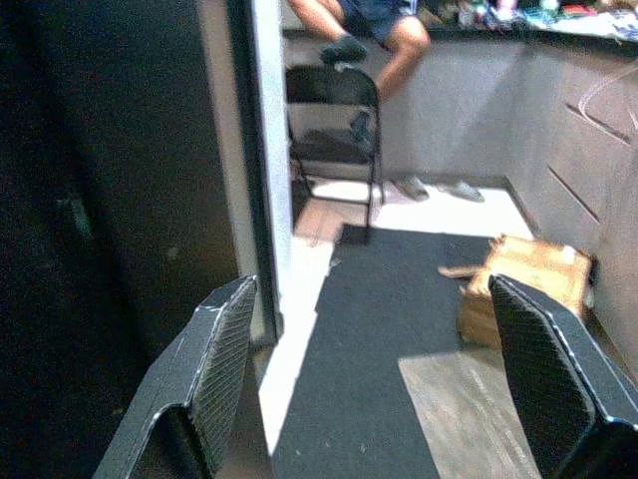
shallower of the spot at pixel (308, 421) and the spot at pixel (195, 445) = spot at pixel (195, 445)
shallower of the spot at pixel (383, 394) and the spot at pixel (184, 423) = spot at pixel (184, 423)
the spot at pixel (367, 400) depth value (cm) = 105.2
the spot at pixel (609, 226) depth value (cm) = 116.8
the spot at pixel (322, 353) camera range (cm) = 118.7
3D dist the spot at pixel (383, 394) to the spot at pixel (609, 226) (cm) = 80.8
